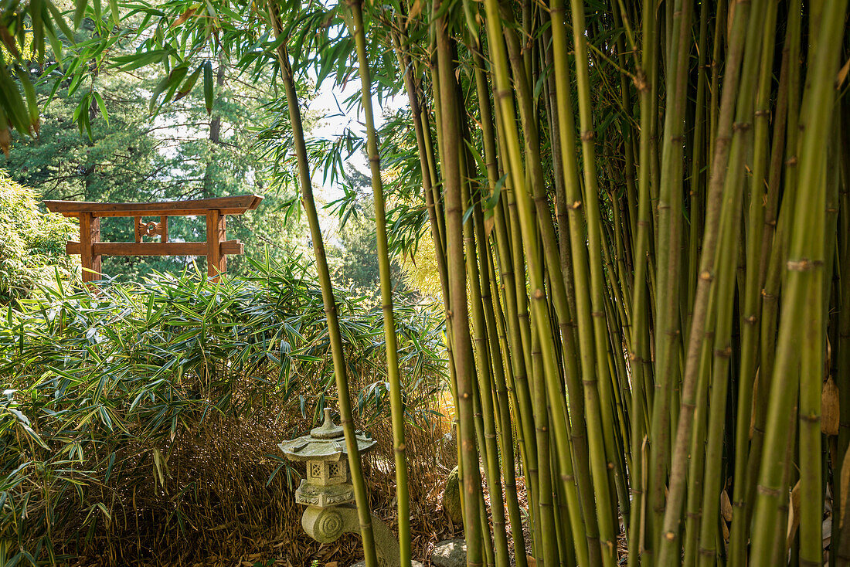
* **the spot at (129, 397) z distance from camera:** 3.51 m.
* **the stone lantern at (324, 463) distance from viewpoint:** 3.11 m.
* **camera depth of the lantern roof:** 3.09 m.
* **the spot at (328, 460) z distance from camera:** 3.06 m.
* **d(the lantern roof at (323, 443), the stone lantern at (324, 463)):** 0.10 m.
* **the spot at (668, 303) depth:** 1.52 m.
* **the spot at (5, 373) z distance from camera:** 3.50 m.
